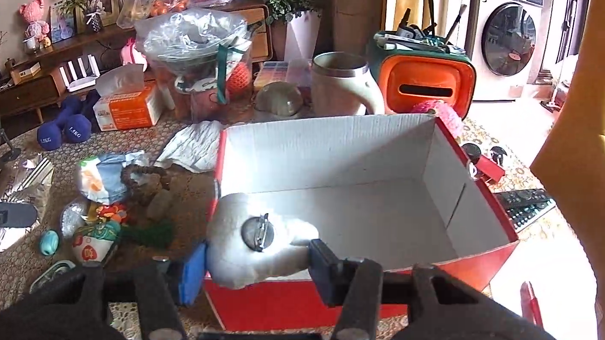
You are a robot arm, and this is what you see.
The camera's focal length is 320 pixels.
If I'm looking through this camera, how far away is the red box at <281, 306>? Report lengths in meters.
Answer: The depth is 0.244 m.
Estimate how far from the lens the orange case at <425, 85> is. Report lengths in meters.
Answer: 0.472 m or so.
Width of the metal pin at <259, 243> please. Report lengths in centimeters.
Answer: Looks like 1.4 cm.
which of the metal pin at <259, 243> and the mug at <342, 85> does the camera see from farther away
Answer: That's the mug.
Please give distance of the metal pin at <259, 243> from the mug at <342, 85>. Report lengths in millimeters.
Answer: I get 363 mm.
